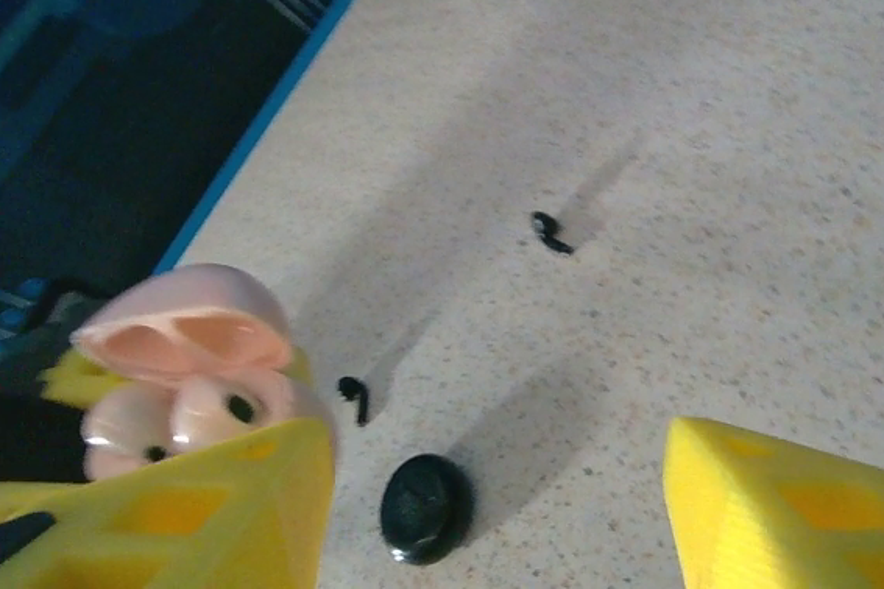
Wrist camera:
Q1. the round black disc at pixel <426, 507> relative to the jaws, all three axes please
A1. 0.03 m to the left, 0.17 m down, 0.13 m forward.

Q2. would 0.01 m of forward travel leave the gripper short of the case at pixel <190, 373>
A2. Yes.

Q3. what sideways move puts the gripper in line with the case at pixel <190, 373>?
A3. 0.06 m to the left.

